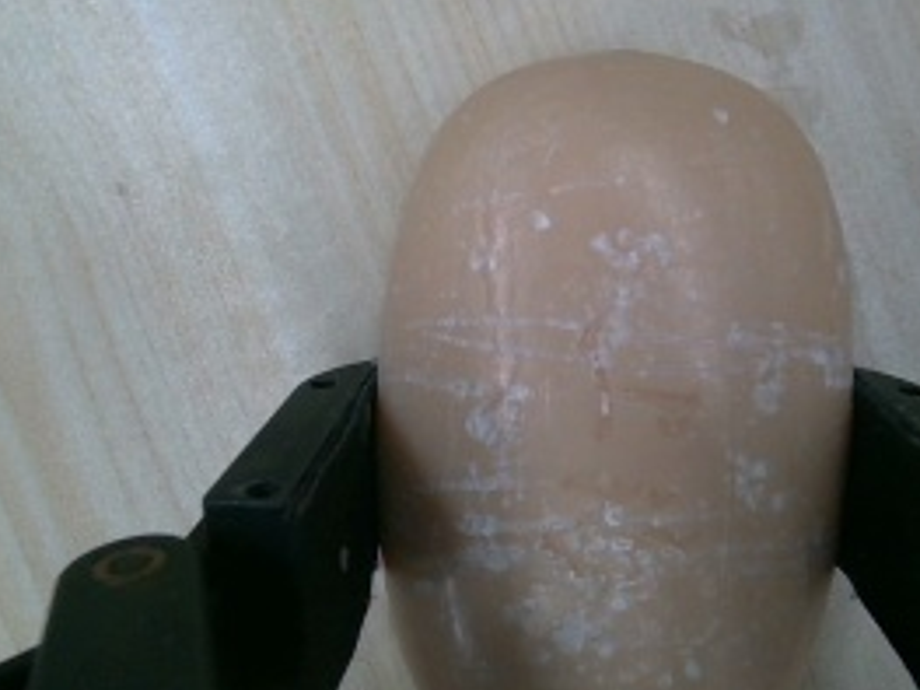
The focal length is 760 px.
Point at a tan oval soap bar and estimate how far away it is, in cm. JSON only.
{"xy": [613, 411], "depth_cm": 7.3}
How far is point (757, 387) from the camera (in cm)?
7.5
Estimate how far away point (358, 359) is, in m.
0.110
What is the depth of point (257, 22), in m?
0.105
